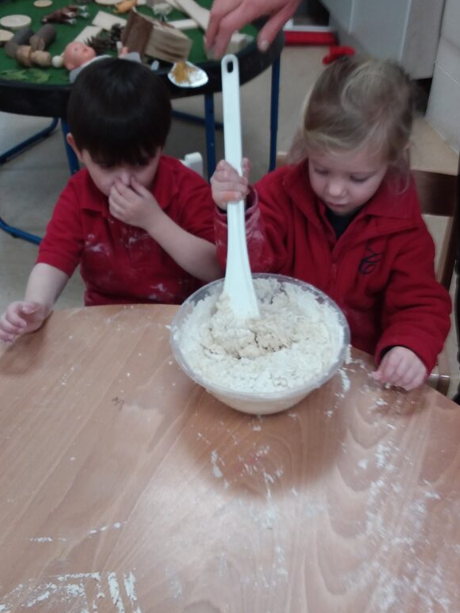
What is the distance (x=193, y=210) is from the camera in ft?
3.72

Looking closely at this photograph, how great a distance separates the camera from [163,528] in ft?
2.07

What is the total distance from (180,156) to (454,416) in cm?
213

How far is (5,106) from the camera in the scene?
171 cm

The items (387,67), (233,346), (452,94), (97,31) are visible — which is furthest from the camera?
(452,94)

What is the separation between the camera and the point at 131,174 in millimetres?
1052

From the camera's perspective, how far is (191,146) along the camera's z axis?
276 cm

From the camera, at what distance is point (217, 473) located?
0.68 m

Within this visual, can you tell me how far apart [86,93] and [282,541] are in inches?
29.9

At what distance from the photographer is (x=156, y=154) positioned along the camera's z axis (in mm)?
1066

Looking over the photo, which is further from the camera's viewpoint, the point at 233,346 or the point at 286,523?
the point at 233,346

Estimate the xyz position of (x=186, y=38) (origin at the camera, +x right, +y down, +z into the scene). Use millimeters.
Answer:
(-133, -811, 1833)

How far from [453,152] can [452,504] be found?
232 centimetres

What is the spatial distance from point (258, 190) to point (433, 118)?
2.13 meters

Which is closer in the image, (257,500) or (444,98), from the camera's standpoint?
(257,500)

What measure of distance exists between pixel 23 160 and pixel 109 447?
7.63 ft

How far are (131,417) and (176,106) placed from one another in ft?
8.46

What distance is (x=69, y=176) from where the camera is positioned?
8.64 feet

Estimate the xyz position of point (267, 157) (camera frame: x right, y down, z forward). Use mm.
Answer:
(163, -649, 2670)

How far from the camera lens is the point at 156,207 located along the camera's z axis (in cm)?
104

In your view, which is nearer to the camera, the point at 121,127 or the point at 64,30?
the point at 121,127

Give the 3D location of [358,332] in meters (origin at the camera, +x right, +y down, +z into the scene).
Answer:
(0.22, 0.04, 1.09)

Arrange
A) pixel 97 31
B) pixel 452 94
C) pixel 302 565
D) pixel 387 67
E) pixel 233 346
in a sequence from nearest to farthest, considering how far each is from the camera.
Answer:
1. pixel 302 565
2. pixel 233 346
3. pixel 387 67
4. pixel 97 31
5. pixel 452 94
